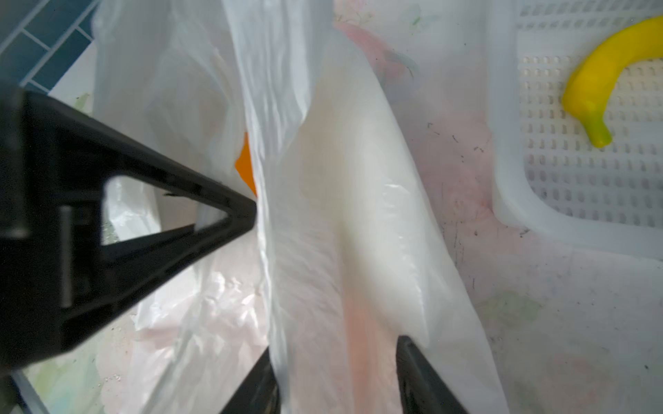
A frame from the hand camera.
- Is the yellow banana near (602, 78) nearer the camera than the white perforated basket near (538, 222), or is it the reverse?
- The white perforated basket.
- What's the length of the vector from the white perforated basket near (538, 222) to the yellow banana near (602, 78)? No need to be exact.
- 20 cm.
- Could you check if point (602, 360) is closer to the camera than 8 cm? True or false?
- False.
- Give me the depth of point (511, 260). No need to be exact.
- 21 cm.
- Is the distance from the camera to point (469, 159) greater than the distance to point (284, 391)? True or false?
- True.
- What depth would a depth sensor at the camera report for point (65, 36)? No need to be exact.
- 43 cm.
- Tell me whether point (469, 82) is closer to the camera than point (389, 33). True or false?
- True.
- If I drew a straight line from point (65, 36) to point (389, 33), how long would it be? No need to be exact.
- 59 cm.
